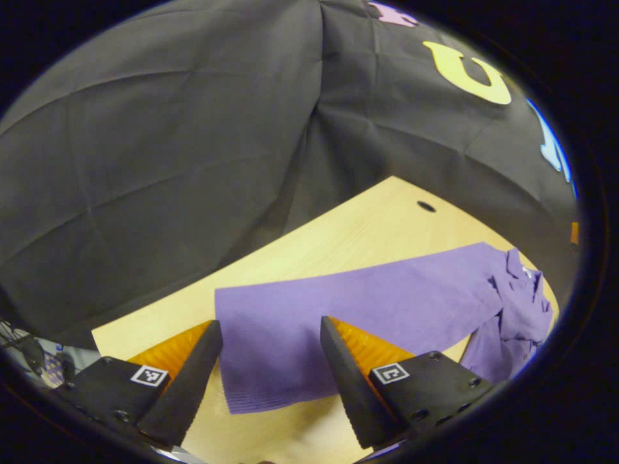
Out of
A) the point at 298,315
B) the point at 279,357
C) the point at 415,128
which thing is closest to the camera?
the point at 279,357

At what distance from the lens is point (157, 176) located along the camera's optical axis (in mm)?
440

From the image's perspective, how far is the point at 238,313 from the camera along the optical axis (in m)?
0.18

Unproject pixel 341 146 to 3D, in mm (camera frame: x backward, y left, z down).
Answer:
(-813, -151, -412)

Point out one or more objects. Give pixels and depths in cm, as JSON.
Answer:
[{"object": "purple shirt", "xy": [374, 303], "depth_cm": 21.4}, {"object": "desk", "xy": [349, 238], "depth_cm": 32.6}]

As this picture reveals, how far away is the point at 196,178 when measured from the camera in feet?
1.79

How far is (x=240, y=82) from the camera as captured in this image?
1.567 feet

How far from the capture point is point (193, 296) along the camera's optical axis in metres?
0.19

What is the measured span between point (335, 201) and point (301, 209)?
181 mm

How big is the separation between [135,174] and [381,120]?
2.747ft

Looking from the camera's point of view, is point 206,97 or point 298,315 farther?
point 206,97

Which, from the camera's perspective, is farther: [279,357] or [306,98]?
[306,98]

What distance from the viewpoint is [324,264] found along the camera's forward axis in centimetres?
26.5

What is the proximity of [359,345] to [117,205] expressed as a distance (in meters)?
0.63

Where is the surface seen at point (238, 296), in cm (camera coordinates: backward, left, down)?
(-19.8, 7.3, 7.7)

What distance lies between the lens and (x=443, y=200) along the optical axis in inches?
23.49

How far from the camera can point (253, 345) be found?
15.3 cm

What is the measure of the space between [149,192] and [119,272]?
32.4 cm
